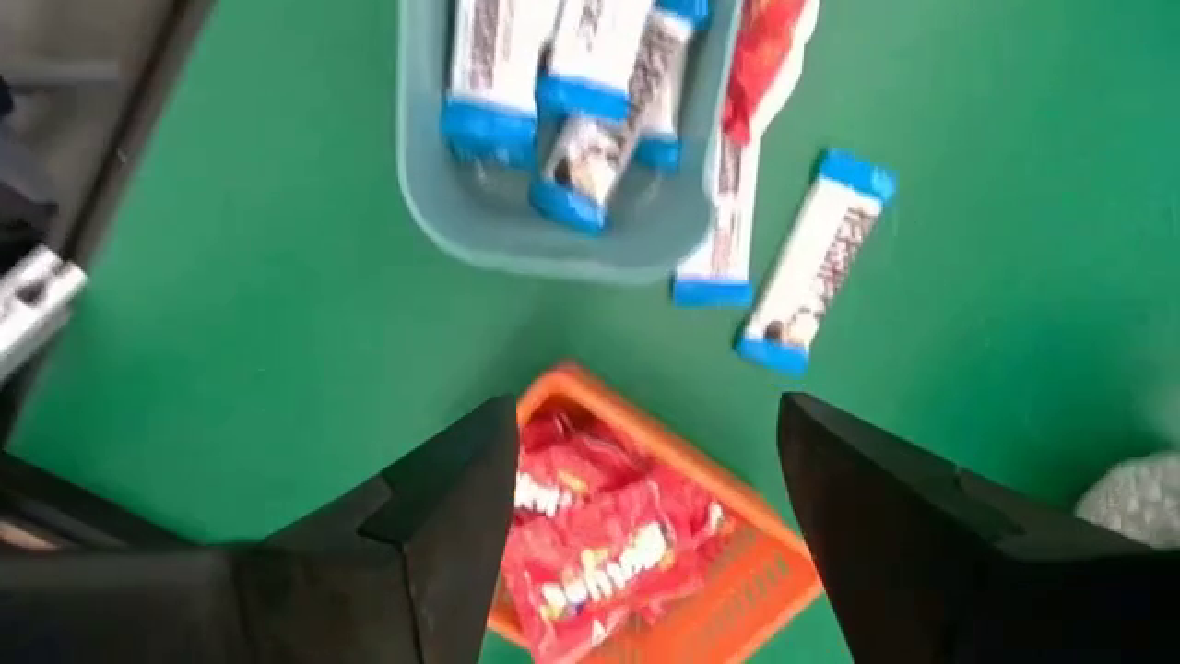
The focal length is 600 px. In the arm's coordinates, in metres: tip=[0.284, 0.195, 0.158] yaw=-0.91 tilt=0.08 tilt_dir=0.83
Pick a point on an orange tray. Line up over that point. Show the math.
Orange tray: at (714, 628)
Where the gripper would land: (616, 274)
Gap right in the image ≈ 0.048 m
Gap up in the image ≈ -0.164 m
Image right, in the arm's axes = (cos(yaw), sin(yaw)) = (cos(-0.91), sin(-0.91)) = (0.614, -0.790)
Image up, in the arm's axes = (-sin(yaw), cos(yaw)) = (0.790, 0.614)
Move = gap right · image right + gap up · image up = 0.048 · (0.614, -0.790) + (-0.164) · (0.790, 0.614) = (-0.100, -0.139) m
Target = tip + move = (0.284, 0.195) + (-0.100, -0.139) = (0.184, 0.056) m
Distance to move = √((-0.100)² + (-0.139)²) = 0.171 m
Lined up before moving (within 0.02 m)? 0.171 ≥ 0.02, so no
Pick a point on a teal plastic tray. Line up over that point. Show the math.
Teal plastic tray: at (472, 213)
Where the gripper would land: (616, 274)
Gap right in the image ≈ -0.055 m
Gap up in the image ≈ 0.029 m
Image right, in the arm's axes = (cos(yaw), sin(yaw)) = (cos(-0.91), sin(-0.91)) = (0.614, -0.790)
Image up, in the arm's axes = (-sin(yaw), cos(yaw)) = (0.790, 0.614)
Move = gap right · image right + gap up · image up = -0.055 · (0.614, -0.790) + 0.029 · (0.790, 0.614) = (-0.011, 0.061) m
Target = tip + move = (0.284, 0.195) + (-0.011, 0.061) = (0.273, 0.256) m
Distance to move = √((-0.011)² + 0.061²) = 0.062 m
Lined up before moving (within 0.02 m)? 0.062 ≥ 0.02, so no
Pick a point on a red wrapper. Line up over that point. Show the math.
Red wrapper: at (751, 82)
Where the gripper would land: (616, 274)
Gap right in the image ≈ 0.050 m
Gap up in the image ≈ 0.077 m
Image right, in the arm's axes = (cos(yaw), sin(yaw)) = (cos(-0.91), sin(-0.91)) = (0.614, -0.790)
Image up, in the arm's axes = (-sin(yaw), cos(yaw)) = (0.790, 0.614)
Move = gap right · image right + gap up · image up = 0.050 · (0.614, -0.790) + 0.077 · (0.790, 0.614) = (0.092, 0.008) m
Target = tip + move = (0.284, 0.195) + (0.092, 0.008) = (0.376, 0.203) m
Distance to move = √(0.092² + 0.008²) = 0.092 m
Lined up before moving (within 0.02 m)? 0.092 ≥ 0.02, so no
